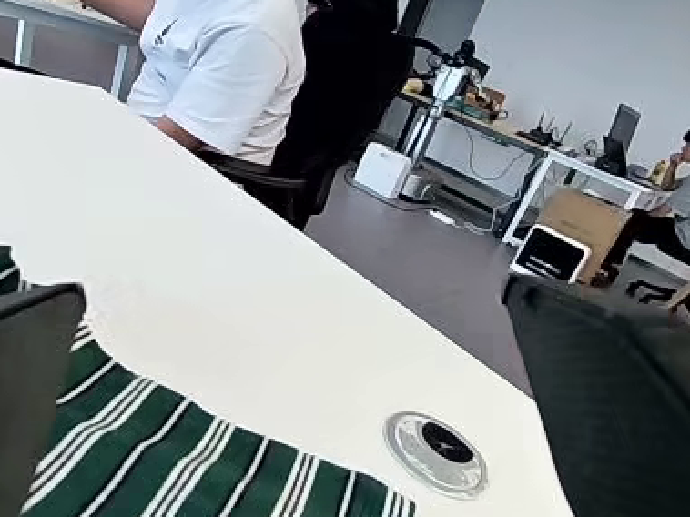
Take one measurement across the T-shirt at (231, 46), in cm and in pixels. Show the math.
Physical size ~ 32.6 cm
Opposite edges: (150, 19), (302, 70)
Apparent size = sqrt((302 - 150)**2 + (70 - 19)**2) = 160 px
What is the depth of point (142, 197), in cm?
54.2
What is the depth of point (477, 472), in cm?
31.4
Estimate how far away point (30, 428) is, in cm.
8.1
